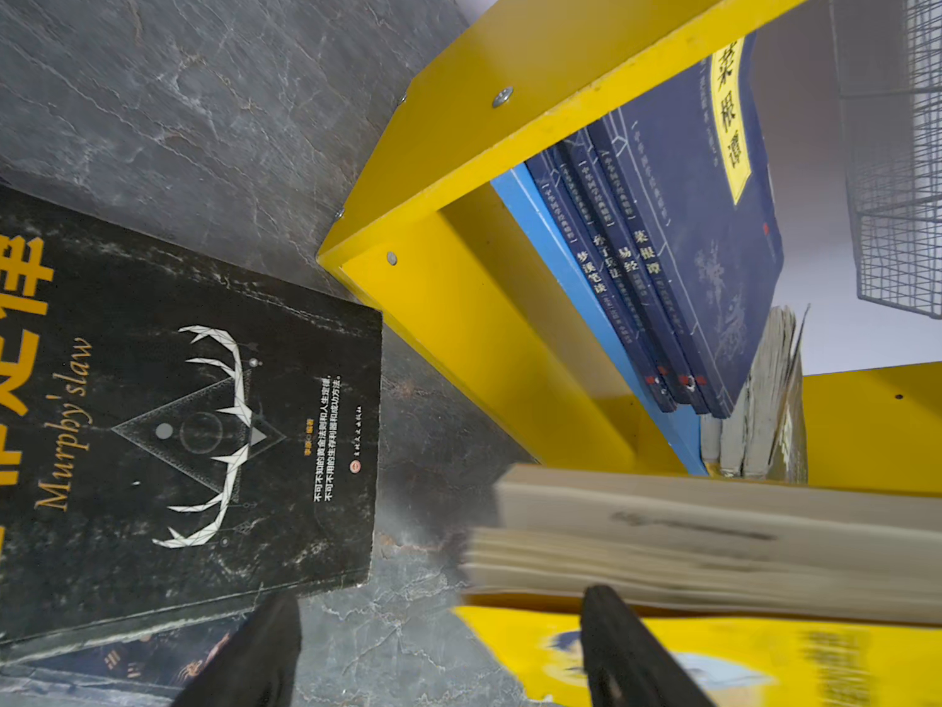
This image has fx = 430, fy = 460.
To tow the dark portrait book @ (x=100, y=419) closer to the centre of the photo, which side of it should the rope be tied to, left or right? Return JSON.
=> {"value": "right"}
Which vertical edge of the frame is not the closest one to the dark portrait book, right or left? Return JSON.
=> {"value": "right"}
